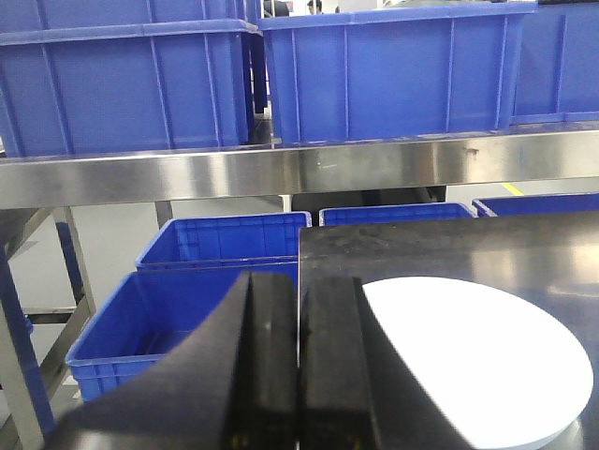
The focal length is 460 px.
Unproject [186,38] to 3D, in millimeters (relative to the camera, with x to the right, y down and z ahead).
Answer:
(-127, -206, 579)

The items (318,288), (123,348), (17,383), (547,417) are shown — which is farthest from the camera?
(123,348)

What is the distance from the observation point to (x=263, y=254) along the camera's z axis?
1359 mm

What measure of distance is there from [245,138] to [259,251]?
75.3cm

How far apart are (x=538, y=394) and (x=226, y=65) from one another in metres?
0.482

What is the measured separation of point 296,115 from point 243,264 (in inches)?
21.74

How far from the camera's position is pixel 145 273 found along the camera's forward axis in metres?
1.087

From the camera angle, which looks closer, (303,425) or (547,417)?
(303,425)

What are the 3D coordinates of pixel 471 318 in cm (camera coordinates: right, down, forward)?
(14.3, 8.9, 36.3)

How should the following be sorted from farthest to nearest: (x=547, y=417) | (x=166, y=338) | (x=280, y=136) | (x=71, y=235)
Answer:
(x=71, y=235)
(x=166, y=338)
(x=280, y=136)
(x=547, y=417)

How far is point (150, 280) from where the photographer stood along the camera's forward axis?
1092mm

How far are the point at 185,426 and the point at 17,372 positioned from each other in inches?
31.64

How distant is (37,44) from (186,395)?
2.099 ft

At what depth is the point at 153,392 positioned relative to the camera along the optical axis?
0.066 meters

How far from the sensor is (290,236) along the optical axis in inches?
52.78

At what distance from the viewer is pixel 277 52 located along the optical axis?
59.4 cm

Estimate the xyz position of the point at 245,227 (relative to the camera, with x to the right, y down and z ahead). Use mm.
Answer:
(-125, 68, 1345)

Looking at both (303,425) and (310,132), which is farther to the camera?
(310,132)

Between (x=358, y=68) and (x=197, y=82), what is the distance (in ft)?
0.695

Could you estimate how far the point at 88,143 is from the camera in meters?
0.625

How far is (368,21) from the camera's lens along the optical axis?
22.25 inches

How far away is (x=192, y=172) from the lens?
1.931 feet

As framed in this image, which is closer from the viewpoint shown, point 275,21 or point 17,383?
point 275,21
